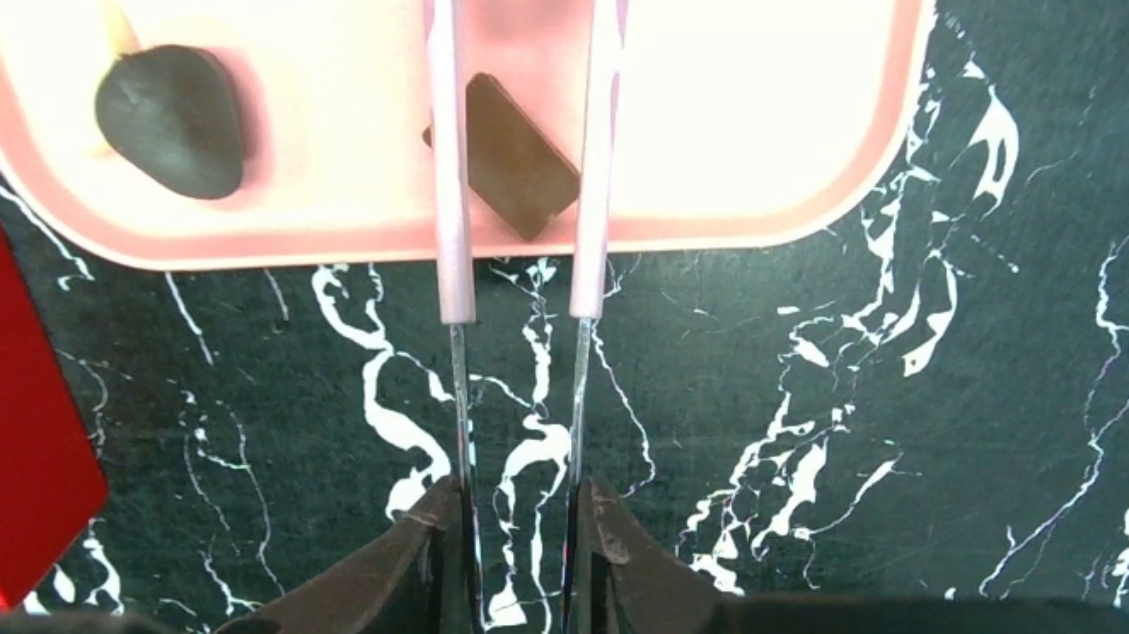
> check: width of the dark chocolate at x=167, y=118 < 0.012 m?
No
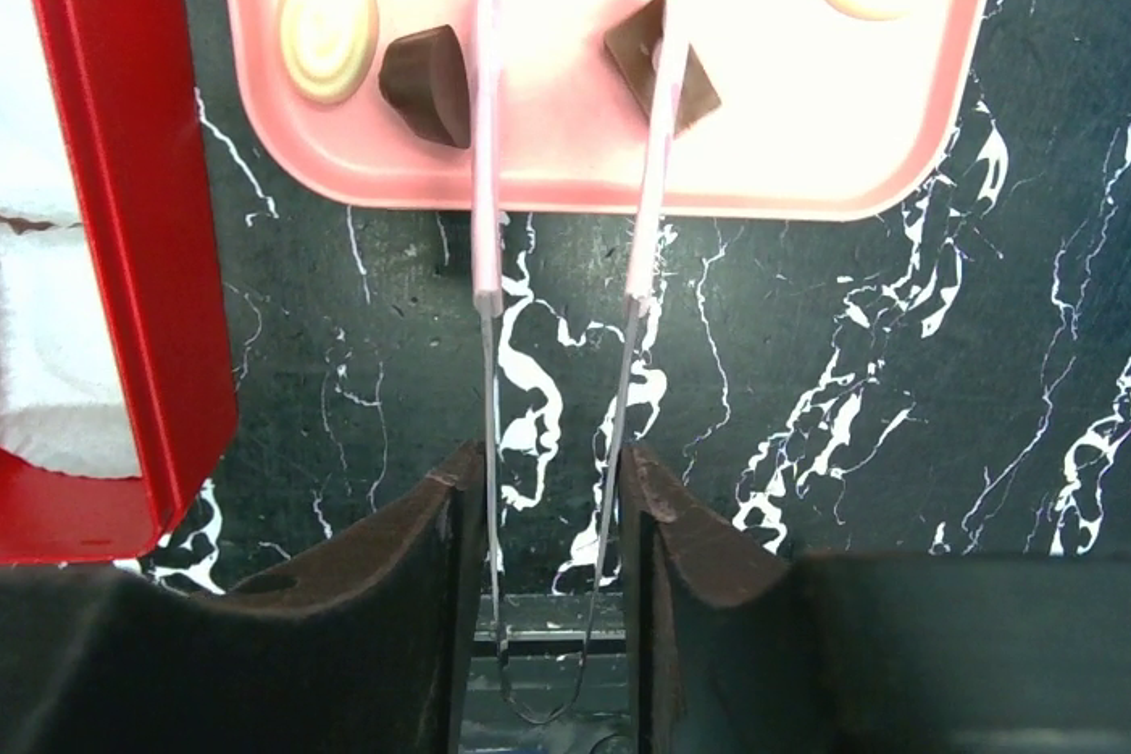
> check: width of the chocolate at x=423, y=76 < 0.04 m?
Yes
